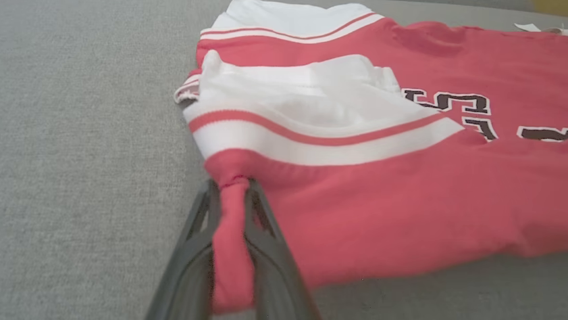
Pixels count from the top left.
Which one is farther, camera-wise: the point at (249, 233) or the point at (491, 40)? point at (491, 40)
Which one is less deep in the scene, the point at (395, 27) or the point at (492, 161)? point at (492, 161)
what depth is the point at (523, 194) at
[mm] 166
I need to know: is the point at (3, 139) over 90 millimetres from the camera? Yep
